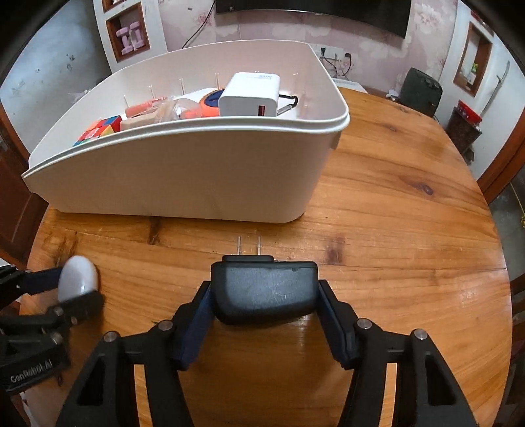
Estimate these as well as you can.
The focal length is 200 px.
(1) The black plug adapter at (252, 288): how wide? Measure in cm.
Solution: Around 3.5 centimeters
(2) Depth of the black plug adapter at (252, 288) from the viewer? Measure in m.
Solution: Around 0.097 meters
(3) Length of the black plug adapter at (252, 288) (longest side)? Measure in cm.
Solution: Around 5.5 centimeters
